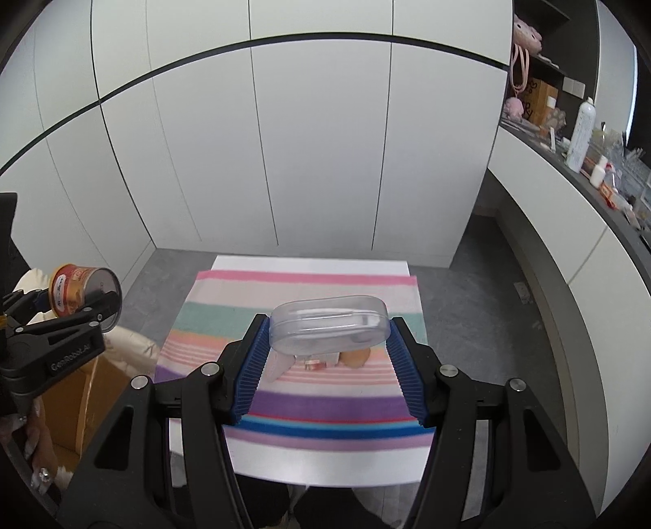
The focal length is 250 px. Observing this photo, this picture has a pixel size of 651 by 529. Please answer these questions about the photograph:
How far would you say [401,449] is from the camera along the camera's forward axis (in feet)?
1.09

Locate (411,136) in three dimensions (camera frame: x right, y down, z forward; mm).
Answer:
(301, -430, 785)

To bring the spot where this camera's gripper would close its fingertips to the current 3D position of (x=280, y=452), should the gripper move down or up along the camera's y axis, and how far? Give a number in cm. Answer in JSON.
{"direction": "down", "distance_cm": 30.6}

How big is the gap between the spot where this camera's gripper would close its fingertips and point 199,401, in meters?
0.08

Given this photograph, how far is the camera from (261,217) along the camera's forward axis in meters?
1.12

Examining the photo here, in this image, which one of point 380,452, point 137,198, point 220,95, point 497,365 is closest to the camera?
point 380,452

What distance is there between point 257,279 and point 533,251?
4.848ft

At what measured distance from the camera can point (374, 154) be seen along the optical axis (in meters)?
0.85

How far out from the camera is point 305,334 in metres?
0.12

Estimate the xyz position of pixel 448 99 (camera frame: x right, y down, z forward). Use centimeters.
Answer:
(41.4, -53.9, 65.6)

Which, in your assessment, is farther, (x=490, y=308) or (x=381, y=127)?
(x=490, y=308)

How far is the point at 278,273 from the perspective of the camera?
2.073 feet

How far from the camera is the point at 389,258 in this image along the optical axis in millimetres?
1221

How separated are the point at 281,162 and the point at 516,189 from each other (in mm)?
855

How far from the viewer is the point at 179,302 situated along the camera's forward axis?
1.09m

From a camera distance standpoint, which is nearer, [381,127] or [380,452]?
[380,452]

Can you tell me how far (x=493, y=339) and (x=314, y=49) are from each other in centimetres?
134.7

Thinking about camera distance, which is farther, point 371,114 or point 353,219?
point 353,219

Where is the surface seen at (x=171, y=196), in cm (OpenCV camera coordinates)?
(-79.5, -31.0, 107.4)

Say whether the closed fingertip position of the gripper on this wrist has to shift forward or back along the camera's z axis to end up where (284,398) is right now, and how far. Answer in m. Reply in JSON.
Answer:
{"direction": "forward", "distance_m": 0.283}

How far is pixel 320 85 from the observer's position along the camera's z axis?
0.69 metres

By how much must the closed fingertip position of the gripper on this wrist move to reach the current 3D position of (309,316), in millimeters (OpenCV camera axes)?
(-10, -8, -12)

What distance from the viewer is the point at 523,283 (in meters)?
1.13

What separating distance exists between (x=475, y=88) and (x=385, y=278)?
0.73 metres

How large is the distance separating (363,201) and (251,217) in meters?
0.52

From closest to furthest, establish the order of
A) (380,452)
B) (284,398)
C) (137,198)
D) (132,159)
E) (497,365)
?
(380,452) < (284,398) < (497,365) < (132,159) < (137,198)

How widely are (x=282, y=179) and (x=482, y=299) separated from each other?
1099mm
